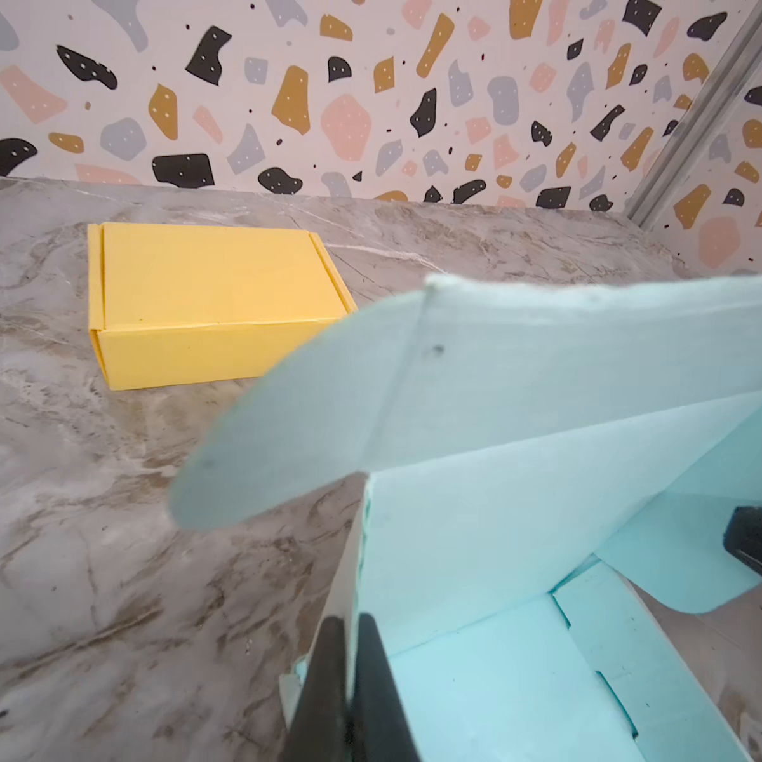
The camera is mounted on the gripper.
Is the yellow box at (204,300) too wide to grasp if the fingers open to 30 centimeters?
no
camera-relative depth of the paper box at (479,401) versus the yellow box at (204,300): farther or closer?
closer
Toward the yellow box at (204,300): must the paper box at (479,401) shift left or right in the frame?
left
